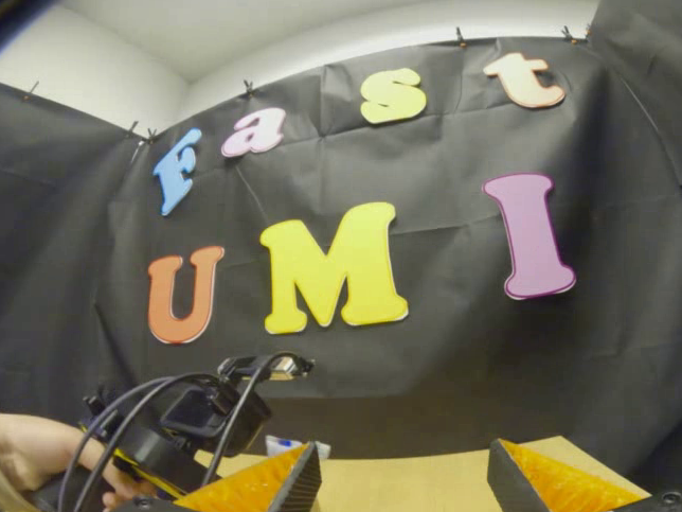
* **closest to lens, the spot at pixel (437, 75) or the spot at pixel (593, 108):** spot at pixel (593, 108)
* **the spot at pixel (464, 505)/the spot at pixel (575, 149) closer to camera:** spot at pixel (464, 505)
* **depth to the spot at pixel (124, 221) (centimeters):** 122.3
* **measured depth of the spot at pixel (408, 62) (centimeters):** 99.8
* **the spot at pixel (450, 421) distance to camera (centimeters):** 60.1
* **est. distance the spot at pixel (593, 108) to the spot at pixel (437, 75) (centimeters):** 50.4
